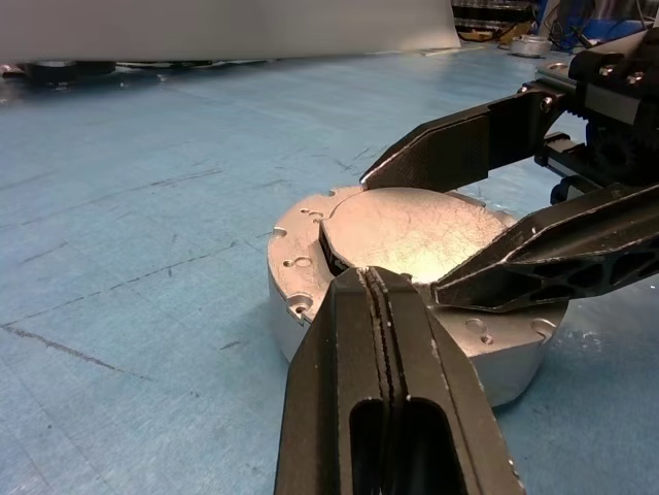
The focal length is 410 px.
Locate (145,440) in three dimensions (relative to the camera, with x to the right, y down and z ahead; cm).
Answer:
(-5.1, 5.2, 10.9)

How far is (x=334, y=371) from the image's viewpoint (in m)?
0.06

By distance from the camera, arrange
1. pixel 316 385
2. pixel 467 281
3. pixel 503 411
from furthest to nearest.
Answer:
pixel 503 411 > pixel 467 281 > pixel 316 385

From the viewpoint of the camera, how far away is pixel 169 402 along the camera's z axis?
0.12 m

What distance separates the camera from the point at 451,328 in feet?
0.34

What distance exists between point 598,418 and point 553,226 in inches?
2.76

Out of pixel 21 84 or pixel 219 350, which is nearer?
pixel 219 350

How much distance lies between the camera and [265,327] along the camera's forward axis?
0.490 feet

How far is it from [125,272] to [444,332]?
0.15 meters

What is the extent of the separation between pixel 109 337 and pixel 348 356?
111 mm

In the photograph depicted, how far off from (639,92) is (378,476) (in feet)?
0.41

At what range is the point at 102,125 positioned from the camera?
1.144ft

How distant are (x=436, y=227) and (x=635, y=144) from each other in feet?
0.22

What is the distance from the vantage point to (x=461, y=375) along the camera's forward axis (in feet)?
0.21

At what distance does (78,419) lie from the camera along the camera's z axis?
0.372 feet

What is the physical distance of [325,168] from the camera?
28.9 cm

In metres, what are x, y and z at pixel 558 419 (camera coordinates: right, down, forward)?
(0.070, 0.051, 0.123)

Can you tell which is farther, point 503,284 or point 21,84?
point 21,84

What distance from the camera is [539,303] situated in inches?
4.26

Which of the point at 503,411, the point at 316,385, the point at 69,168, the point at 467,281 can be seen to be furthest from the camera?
the point at 69,168

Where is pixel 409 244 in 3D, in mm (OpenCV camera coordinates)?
(24, -2, 124)

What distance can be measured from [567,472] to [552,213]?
0.07 m

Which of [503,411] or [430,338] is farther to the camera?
[503,411]
